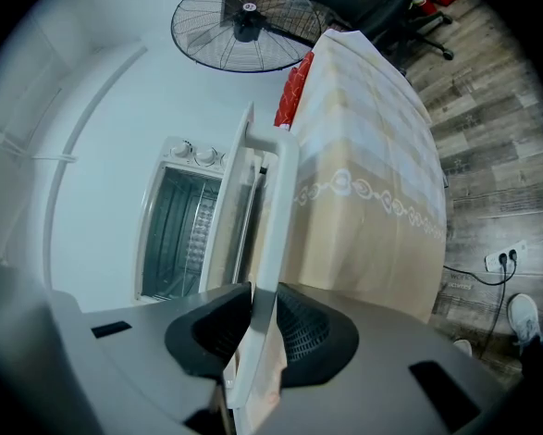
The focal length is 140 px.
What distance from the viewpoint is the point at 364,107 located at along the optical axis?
106 millimetres

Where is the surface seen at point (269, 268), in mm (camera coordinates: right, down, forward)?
(-1, 39, 102)

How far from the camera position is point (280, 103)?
305mm

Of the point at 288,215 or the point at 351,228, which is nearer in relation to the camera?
the point at 351,228

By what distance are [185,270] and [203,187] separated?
12.31 inches

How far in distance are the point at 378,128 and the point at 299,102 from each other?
0.513 feet

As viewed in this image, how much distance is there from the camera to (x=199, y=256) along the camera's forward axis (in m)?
0.483

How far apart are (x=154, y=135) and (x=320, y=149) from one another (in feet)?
2.983

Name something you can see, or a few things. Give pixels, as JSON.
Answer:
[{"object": "handle", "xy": [277, 194]}]

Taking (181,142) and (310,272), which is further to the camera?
(181,142)

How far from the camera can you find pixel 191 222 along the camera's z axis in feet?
1.547

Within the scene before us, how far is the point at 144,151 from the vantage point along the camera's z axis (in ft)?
1.781

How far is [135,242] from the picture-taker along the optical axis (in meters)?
0.226

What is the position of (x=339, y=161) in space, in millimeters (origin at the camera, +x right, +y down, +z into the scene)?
(48, -39, 89)

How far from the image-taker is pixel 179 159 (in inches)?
10.55

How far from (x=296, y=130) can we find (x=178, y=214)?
0.408m

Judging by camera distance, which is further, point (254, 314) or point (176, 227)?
point (176, 227)

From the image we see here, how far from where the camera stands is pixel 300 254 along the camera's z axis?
0.367 ft
